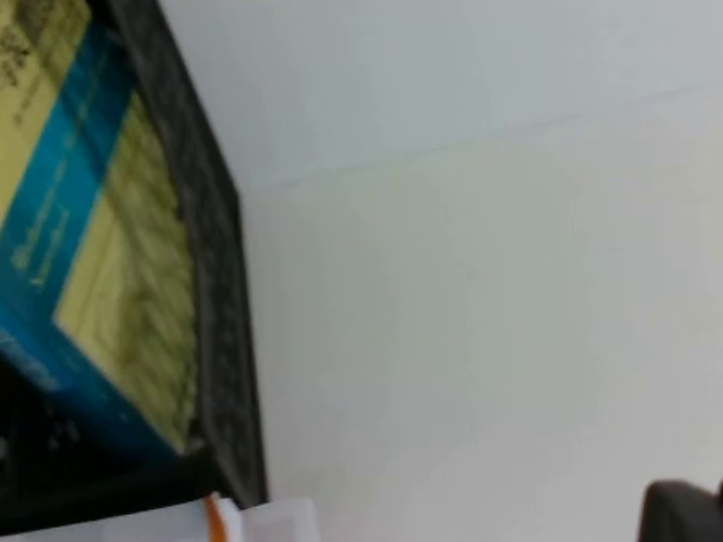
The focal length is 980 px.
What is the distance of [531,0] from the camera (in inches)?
22.19

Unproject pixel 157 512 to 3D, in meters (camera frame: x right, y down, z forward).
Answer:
(-0.084, 0.099, 0.400)

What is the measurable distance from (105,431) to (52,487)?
0.035 meters

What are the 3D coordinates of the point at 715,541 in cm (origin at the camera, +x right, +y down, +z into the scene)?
(3.5, 2.7, 9.9)

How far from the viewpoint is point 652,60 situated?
604mm

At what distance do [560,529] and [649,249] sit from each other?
0.175 meters

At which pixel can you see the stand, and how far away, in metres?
(212, 335), 0.450 metres

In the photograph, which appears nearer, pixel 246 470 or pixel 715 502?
pixel 715 502

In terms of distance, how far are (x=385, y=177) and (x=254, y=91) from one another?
9.8 cm

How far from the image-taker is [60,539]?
401 mm

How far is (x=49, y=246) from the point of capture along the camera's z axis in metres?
0.415

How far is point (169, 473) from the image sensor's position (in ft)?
1.291

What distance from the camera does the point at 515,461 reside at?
46.8 centimetres

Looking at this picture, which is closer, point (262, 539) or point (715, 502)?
point (715, 502)

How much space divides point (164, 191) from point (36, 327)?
0.165 m

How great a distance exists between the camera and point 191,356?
1.726 feet

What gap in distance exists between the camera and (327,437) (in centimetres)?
49.4

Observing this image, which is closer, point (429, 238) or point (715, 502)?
point (715, 502)
